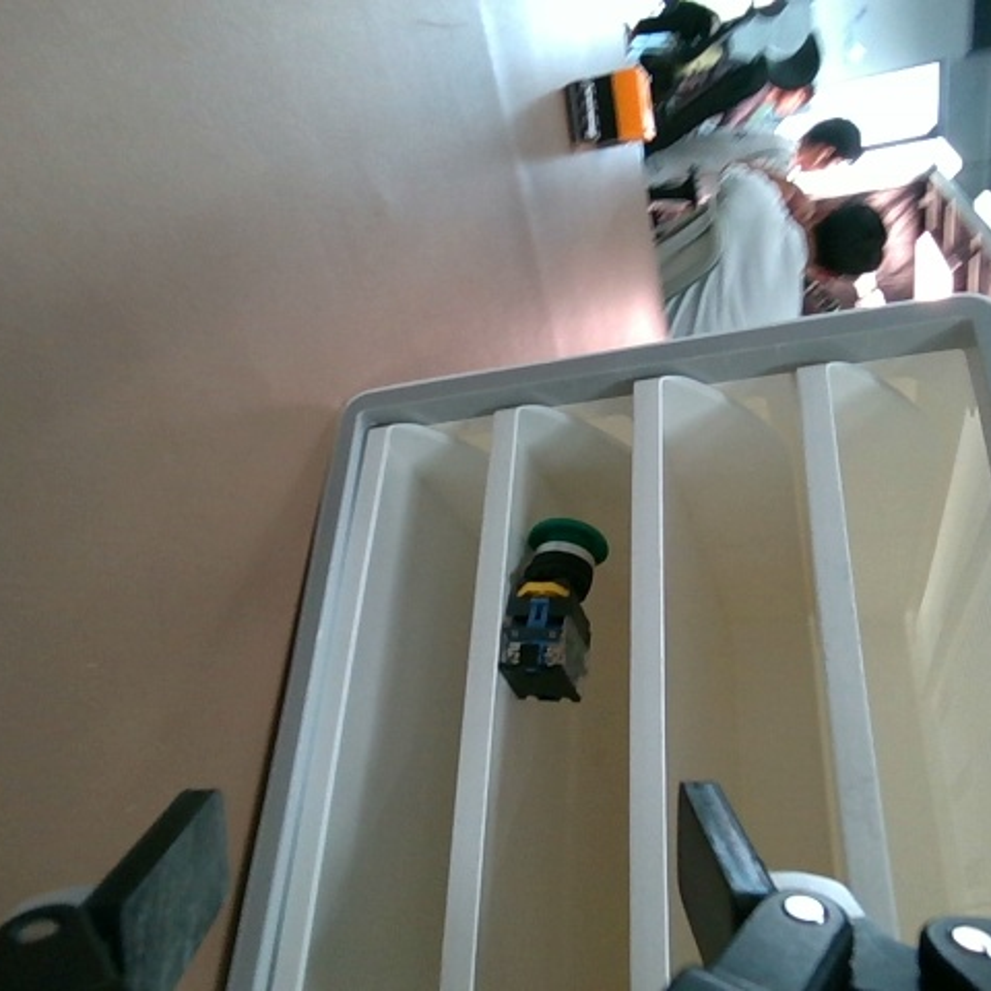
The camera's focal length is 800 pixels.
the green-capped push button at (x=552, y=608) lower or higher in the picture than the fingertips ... higher
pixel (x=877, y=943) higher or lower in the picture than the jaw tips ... lower
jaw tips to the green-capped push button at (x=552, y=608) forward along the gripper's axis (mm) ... 176
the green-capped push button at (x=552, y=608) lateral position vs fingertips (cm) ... 3 right
